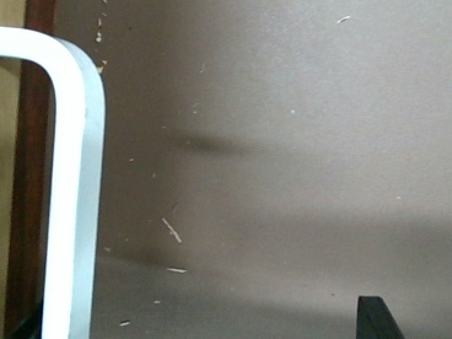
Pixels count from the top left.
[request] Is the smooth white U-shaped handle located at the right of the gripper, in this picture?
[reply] No
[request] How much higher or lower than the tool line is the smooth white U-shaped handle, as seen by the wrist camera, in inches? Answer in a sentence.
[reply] It's 3.2in up.
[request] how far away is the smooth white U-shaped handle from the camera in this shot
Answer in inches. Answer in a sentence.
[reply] The camera is 4.4in from the smooth white U-shaped handle.
